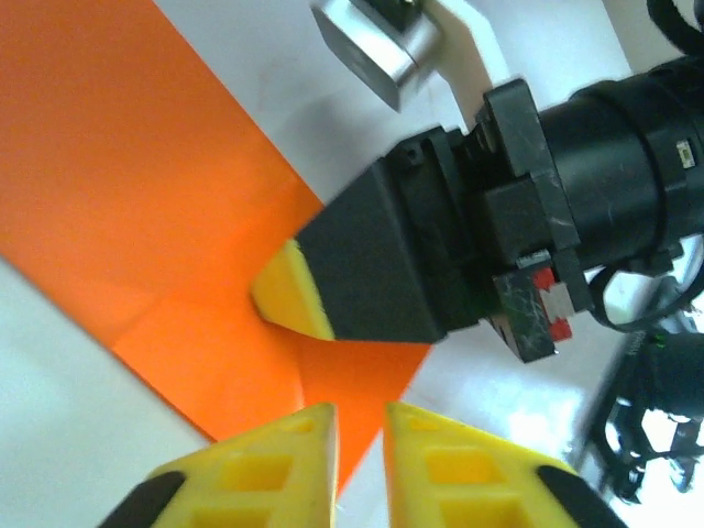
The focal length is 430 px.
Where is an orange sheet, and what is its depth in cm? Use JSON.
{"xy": [147, 198], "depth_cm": 14.8}
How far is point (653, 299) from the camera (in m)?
0.367
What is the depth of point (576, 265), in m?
0.107
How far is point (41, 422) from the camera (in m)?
0.122
